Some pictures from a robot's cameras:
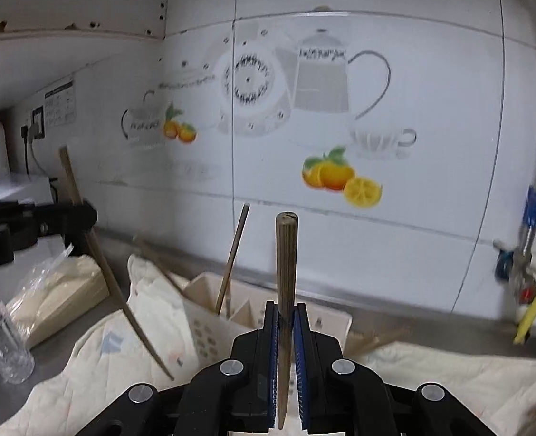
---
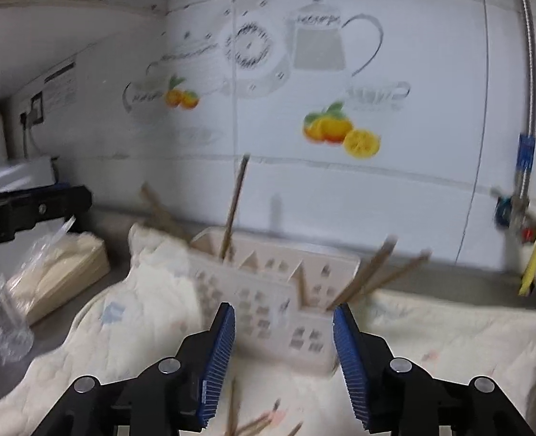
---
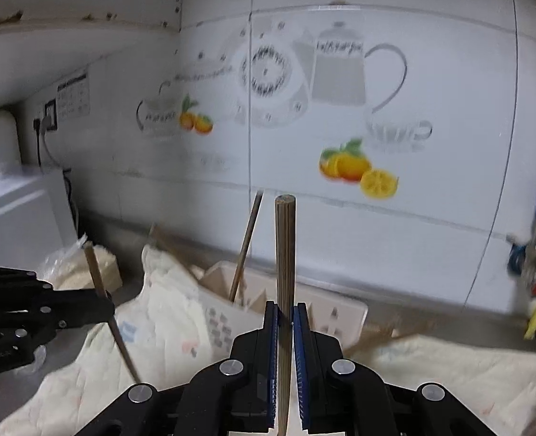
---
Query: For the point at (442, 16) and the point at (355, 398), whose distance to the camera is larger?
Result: the point at (442, 16)
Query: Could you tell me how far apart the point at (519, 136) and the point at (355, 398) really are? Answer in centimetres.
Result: Roughly 34.2 cm.
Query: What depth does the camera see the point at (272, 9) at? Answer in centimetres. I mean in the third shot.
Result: Somewhere near 30.8 cm.
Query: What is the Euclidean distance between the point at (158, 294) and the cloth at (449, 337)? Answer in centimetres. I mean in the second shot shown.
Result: Roughly 46.2 cm.
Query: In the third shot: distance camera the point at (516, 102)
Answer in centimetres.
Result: Roughly 21.9 cm.
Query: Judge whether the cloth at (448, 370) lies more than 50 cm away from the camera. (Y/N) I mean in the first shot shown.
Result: N
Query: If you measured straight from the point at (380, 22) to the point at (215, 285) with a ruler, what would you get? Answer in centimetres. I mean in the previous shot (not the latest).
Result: I'd say 37.3 cm.
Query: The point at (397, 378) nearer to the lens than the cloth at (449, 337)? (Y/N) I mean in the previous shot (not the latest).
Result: Y
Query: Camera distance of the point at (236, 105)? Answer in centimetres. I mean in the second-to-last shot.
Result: The point at (236, 105) sits about 39.0 cm away.
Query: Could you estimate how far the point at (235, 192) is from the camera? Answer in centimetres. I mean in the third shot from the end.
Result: About 41.1 cm.
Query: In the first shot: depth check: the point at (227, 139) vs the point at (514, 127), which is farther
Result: the point at (227, 139)
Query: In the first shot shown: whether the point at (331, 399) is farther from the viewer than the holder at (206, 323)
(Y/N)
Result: N
